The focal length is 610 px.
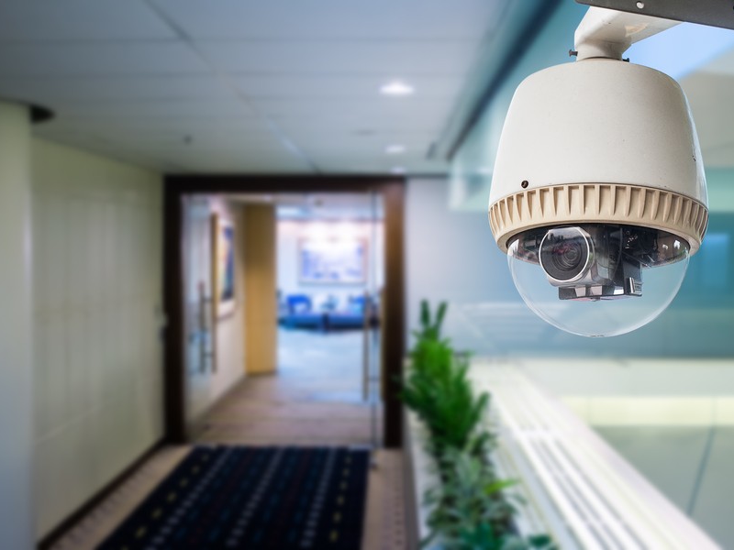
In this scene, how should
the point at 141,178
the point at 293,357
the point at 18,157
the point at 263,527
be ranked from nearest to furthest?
the point at 18,157
the point at 263,527
the point at 141,178
the point at 293,357

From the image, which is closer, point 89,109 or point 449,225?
point 89,109

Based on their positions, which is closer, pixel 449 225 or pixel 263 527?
pixel 263 527

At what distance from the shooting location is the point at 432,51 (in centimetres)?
192

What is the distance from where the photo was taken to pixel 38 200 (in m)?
3.44

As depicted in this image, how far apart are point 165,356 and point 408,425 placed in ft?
8.27

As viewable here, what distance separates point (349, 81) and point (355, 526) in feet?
8.82

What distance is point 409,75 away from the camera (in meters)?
2.19

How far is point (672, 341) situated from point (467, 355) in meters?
2.49

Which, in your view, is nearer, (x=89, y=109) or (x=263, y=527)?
(x=89, y=109)

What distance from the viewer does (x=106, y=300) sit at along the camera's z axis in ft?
13.7

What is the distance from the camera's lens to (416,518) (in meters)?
2.38

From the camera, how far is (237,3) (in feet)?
4.98

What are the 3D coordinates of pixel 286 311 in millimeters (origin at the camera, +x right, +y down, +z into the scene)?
(-1820, 822, 13781)

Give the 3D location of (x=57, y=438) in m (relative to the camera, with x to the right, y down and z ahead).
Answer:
(-1.84, 0.97, 3.63)

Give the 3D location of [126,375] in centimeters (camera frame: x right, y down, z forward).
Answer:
(-178, 74, 451)

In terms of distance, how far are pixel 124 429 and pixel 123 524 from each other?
36.3 inches

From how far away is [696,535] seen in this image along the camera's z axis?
1.12 meters

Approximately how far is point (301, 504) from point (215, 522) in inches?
22.7

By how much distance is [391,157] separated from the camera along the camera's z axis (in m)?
4.13

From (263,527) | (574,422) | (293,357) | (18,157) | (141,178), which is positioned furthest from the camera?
(293,357)

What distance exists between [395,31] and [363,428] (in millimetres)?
4508

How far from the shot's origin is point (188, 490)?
4234 mm
